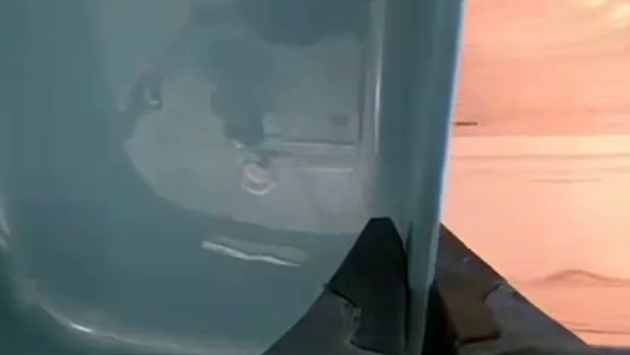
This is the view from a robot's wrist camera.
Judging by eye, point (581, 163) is 146mm from the camera.
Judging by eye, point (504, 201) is 152mm from the camera.
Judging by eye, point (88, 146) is 167mm from the camera.
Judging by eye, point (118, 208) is 173mm from the camera.
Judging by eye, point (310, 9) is 139mm from the camera.
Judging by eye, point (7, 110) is 166mm from the camera.
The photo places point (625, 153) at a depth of 144mm.
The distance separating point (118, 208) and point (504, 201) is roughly 115mm.
